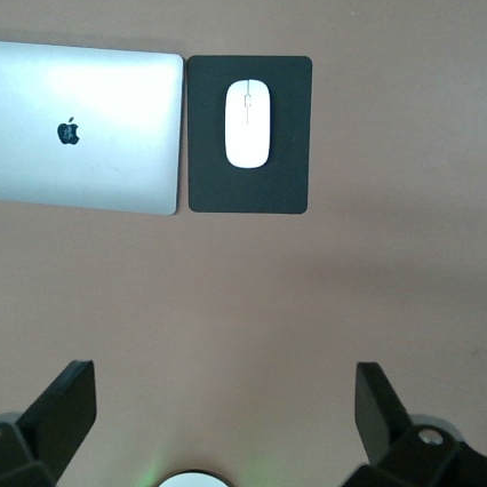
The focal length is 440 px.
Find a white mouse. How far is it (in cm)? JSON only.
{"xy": [247, 95], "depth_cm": 56.9}
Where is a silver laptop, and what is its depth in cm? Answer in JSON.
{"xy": [68, 126], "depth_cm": 58.8}
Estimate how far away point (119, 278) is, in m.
0.636
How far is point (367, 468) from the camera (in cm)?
8.6
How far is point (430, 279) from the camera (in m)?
0.625
